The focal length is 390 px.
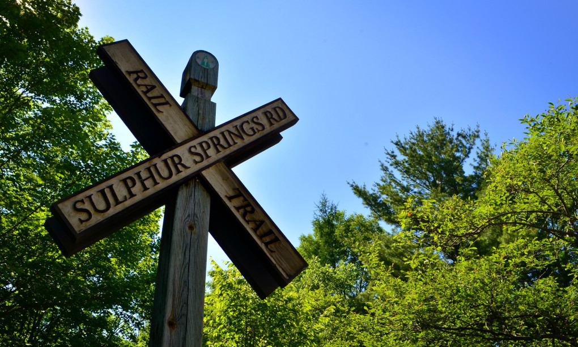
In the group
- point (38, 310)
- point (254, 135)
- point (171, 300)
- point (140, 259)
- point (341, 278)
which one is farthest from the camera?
point (341, 278)

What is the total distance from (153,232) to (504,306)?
903cm

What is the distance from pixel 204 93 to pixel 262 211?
82 cm

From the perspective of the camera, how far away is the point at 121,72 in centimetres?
211

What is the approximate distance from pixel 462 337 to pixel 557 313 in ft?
5.83

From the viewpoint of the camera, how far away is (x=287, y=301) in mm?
9461

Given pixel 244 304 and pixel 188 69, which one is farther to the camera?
pixel 244 304

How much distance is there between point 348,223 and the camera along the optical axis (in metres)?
23.2

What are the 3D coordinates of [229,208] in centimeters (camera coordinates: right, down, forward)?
(-30, 17, 197)

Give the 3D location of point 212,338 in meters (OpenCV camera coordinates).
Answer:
(-1.95, 4.21, 10.08)

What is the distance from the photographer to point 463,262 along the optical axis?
317 inches

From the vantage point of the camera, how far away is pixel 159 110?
2096 millimetres

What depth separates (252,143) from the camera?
2201 mm

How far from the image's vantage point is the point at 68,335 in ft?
25.9

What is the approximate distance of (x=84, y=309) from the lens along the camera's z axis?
27.8 feet

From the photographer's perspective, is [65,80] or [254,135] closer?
[254,135]

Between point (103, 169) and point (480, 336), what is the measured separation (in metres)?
8.56

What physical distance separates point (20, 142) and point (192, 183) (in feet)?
24.6

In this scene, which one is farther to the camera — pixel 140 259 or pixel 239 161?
pixel 140 259

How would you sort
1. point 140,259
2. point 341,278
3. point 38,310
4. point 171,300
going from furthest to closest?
point 341,278
point 140,259
point 38,310
point 171,300

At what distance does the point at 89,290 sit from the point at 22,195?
7.92 feet

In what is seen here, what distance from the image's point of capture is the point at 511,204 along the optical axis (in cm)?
901

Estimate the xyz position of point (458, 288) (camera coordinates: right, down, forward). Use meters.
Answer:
(3.37, 2.30, 7.85)
